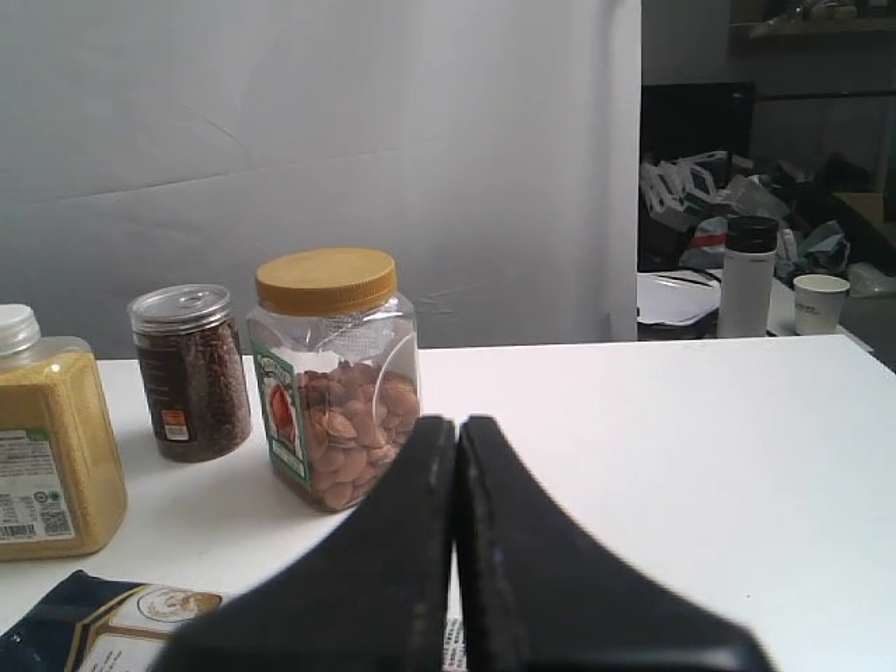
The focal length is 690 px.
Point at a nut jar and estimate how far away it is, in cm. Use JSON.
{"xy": [331, 322], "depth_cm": 44.2}
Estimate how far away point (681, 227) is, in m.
3.432
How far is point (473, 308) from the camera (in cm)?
97.9
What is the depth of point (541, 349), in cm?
71.1
